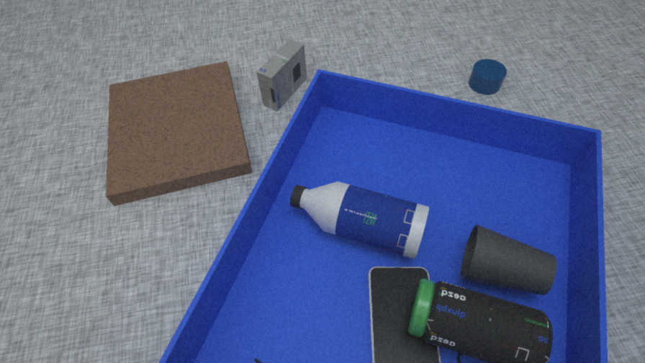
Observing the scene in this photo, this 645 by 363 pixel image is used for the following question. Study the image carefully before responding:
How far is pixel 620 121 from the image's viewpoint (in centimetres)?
64.3

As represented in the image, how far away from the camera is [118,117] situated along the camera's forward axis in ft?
2.116

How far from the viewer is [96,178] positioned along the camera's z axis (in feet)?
2.007

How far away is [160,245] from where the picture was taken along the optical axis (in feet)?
1.789

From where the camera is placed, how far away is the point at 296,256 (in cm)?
52.6

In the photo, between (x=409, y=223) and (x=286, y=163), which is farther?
(x=286, y=163)

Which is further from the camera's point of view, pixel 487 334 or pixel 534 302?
pixel 534 302

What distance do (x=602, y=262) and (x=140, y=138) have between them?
625mm

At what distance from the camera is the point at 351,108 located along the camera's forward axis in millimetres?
659

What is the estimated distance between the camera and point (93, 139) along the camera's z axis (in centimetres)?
65.7

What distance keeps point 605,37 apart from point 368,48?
17.58 inches

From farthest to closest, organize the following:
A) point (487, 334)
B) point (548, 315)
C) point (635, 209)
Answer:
point (635, 209), point (548, 315), point (487, 334)

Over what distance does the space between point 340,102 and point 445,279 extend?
1.044ft

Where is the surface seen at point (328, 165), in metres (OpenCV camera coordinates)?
(0.009, -0.024, 0.608)

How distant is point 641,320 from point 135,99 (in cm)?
76.7

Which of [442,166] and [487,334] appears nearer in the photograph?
[487,334]

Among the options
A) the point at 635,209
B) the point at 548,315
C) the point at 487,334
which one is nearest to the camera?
the point at 487,334

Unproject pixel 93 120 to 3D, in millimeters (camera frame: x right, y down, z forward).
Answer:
(-384, -102, 681)

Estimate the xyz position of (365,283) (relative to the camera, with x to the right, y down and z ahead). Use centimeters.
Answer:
(5.3, 12.6, 50.3)

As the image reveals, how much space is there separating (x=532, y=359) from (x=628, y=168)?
375 mm

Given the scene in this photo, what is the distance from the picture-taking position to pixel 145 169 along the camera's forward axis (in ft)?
1.917

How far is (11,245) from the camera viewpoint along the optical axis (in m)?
0.552

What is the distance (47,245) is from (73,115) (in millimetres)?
248
